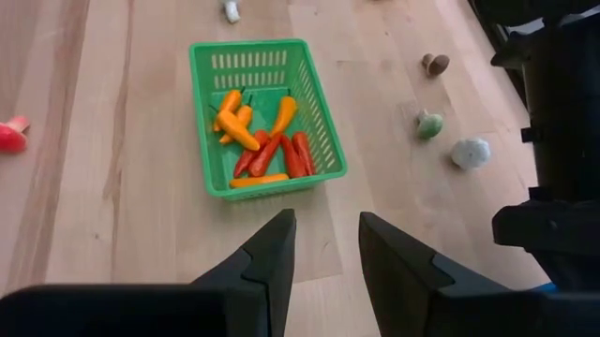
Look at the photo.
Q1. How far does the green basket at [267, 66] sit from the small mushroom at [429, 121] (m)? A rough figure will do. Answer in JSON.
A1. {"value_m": 0.18}

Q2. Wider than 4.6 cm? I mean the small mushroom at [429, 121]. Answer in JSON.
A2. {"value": false}

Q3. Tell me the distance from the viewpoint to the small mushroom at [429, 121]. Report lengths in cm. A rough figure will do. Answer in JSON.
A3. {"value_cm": 33}

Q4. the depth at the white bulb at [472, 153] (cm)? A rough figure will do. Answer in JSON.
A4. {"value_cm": 32}

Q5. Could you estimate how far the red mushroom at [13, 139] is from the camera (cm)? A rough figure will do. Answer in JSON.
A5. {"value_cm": 25}

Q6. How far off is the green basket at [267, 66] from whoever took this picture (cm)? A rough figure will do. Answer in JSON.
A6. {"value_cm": 32}

